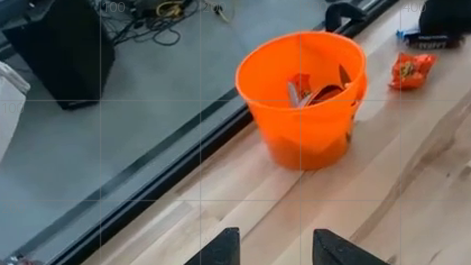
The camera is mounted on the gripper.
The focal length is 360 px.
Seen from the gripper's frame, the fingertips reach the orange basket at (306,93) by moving 7 centimetres to the right, 0 centimetres up and 38 centimetres forward.
